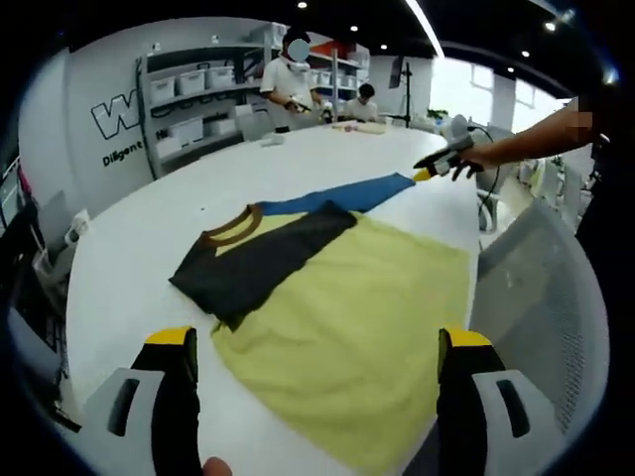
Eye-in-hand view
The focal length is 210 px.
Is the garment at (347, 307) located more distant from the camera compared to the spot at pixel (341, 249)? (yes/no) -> No.
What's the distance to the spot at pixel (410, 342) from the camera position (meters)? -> 0.205 m.
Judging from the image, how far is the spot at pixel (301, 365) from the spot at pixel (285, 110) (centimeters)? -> 165.6 cm.
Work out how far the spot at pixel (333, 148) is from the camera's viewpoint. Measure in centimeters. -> 88.5 cm.
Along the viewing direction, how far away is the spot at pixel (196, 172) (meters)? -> 0.740 m.
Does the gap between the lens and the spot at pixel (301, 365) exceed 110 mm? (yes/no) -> Yes.
